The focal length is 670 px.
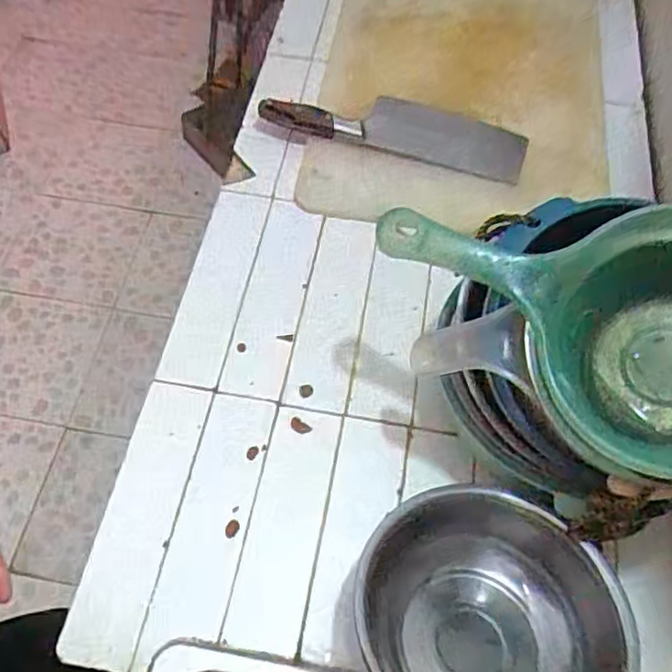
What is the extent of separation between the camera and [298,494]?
0.573 metres

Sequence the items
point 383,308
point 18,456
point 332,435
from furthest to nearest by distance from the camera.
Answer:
point 18,456 > point 383,308 > point 332,435

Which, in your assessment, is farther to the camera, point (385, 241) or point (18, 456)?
point (18, 456)

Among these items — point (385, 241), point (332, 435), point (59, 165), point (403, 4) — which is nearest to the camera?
point (385, 241)

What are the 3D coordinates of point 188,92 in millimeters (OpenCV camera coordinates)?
(-412, -680, 1854)

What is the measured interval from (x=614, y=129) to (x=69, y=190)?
146.1cm

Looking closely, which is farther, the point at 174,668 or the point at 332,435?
the point at 332,435

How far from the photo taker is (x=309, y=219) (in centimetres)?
73.4

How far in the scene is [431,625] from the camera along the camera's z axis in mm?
494

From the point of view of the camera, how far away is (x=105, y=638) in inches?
20.06

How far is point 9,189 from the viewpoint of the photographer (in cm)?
164.4

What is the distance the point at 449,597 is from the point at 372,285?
1.030ft

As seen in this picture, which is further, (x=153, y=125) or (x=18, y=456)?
(x=153, y=125)

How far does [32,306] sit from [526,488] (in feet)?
4.400

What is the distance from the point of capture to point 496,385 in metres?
0.462

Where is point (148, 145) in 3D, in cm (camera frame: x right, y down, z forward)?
(-50.5, -51.5, 179.4)

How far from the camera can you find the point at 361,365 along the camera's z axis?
638 millimetres

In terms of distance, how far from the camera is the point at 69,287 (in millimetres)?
1562

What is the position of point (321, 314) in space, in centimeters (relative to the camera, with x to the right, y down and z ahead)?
(-1.4, -2.2, 66.7)

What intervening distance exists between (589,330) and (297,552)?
29.4 cm

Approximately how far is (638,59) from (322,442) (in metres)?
0.690

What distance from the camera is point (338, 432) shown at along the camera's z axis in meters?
0.601

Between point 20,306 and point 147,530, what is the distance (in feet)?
3.796
